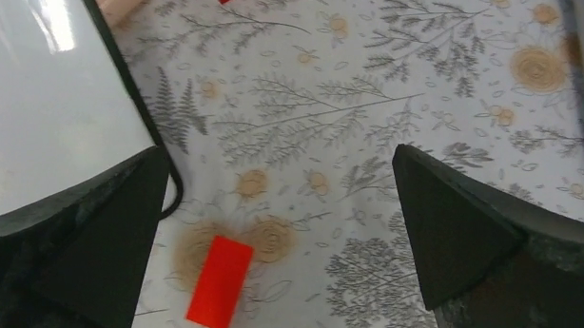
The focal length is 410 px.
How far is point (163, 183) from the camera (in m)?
0.14
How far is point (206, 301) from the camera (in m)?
0.24
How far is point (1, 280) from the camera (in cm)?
6.4
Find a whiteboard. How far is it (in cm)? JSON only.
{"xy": [7, 119], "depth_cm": 20.7}
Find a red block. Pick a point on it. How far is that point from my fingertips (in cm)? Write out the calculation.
Where the fingertips would meet: pixel (279, 156), depth ≈ 14.9 cm
Red block: pixel (220, 283), depth ≈ 24.5 cm
Ahead = object depth - fingertip depth = 24.5 - 14.9 = 9.6 cm
Right of the fingertips ≈ -3.6 cm
Down from the fingertips ≈ 8.9 cm
Distance = √(ahead² + right² + down²) = √(9.6² + (-3.6)² + 8.9²) = 13.6 cm
